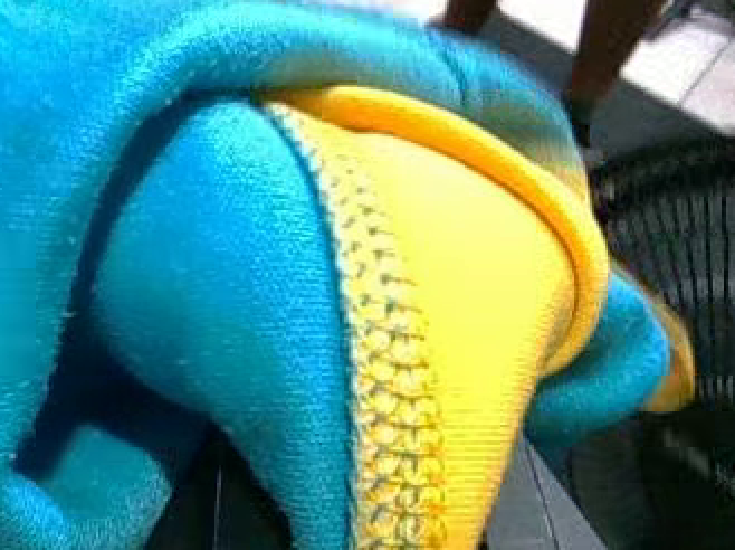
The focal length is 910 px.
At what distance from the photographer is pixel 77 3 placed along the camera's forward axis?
7.2 centimetres

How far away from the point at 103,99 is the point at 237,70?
1.2 cm

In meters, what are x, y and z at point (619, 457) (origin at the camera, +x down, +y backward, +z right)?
(0.099, -0.515, 0.134)

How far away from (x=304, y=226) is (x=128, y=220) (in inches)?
0.58

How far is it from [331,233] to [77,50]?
0.97 inches

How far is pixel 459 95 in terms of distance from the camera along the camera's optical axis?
0.321 ft

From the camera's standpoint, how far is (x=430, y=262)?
0.229ft

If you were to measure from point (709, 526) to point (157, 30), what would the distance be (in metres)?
0.483

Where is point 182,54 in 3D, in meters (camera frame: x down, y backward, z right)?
(-0.017, -0.069, -0.014)

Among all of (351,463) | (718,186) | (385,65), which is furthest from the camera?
(718,186)

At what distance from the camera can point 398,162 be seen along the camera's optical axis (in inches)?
2.97

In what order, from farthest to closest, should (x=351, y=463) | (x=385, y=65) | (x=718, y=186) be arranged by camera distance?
1. (x=718, y=186)
2. (x=385, y=65)
3. (x=351, y=463)

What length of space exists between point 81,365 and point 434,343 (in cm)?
3.3

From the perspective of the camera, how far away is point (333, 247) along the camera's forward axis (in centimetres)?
6.5

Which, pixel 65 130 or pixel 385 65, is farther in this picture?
pixel 385 65

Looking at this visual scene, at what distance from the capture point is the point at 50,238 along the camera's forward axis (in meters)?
0.066

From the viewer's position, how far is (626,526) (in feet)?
1.710

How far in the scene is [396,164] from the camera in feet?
0.246

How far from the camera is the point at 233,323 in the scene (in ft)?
0.216

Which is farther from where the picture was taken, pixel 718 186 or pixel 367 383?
pixel 718 186

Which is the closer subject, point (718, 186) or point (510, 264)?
point (510, 264)

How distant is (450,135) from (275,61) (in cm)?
1.8

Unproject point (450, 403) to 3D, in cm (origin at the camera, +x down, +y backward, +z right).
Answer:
(0.9, -6.6, 0.6)
